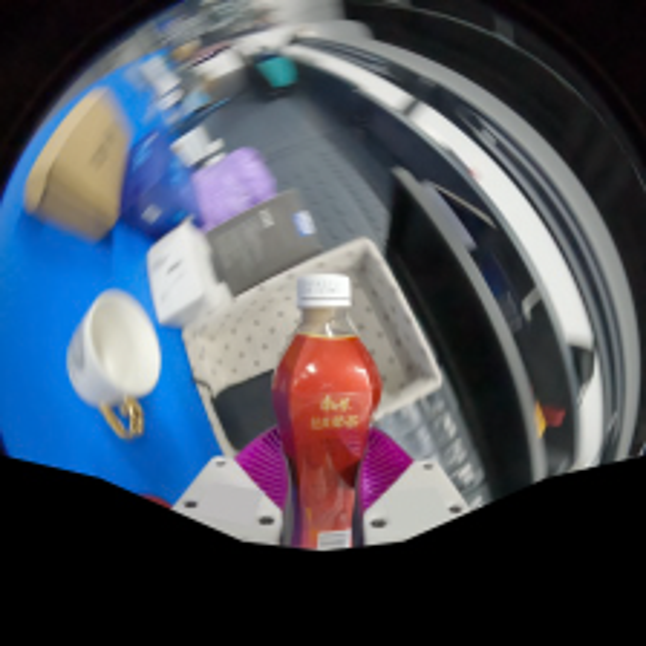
Q: Say the depth of the white cup near 116,353. Answer in mm. A rough figure will do.
A: Around 170mm.
Q: How far does the point at 399,260 lie from the point of view of this shot (mm)? A rough figure will do.
A: Around 605mm.
Q: the depth at the small white box near 180,266 (mm)? A rough figure will do.
A: Around 341mm.
Q: Range to the lavender box near 232,191 (mm)? A rough figure will do.
A: Around 452mm.
Q: Is it more than 590mm from the camera to the white perforated tray near 246,324? (Y/N)
A: N.
Q: What's the range from the camera to the point at 485,390 (mm)? A rough figure will do.
A: Around 382mm.
Q: The point at 491,275 is how far from the camera (mm)? A rough figure will do.
A: Around 457mm.
